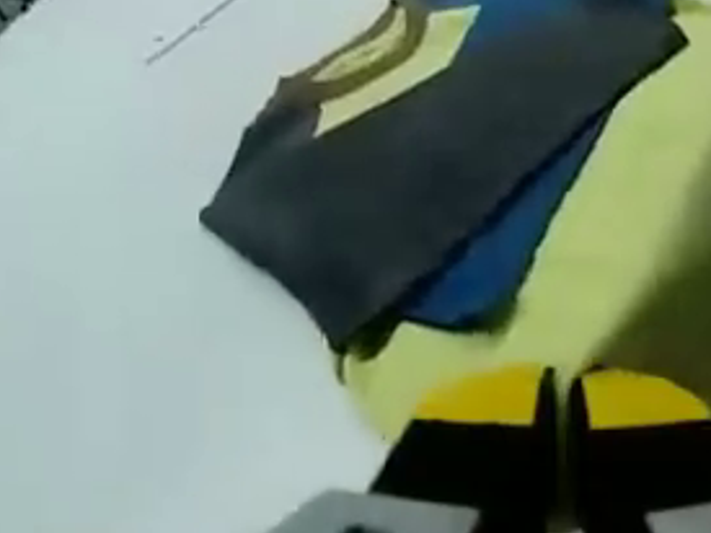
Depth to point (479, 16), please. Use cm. That's 37.3 cm.
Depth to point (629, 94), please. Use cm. That's 28.6 cm.
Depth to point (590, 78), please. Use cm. That's 30.3 cm.
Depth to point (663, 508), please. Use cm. That's 6.4 cm.
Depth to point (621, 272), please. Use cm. That's 13.1 cm.
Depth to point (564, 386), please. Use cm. That's 11.8 cm.
